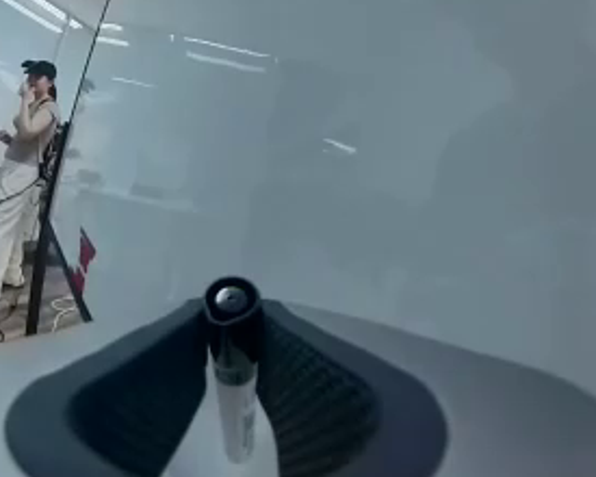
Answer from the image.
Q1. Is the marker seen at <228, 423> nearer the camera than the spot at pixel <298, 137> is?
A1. Yes.

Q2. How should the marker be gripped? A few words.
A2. Gently, around its barrel

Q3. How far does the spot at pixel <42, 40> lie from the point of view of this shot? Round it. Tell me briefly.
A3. Around 203 cm.

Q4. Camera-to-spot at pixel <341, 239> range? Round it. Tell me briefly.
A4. Around 18 cm.

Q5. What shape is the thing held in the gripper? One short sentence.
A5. It is a slim cylinder.

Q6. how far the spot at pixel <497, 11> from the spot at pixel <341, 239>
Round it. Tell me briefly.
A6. Straight line: 13 cm.

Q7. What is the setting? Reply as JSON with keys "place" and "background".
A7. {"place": "indoors", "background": "large glossy grey-white panel"}

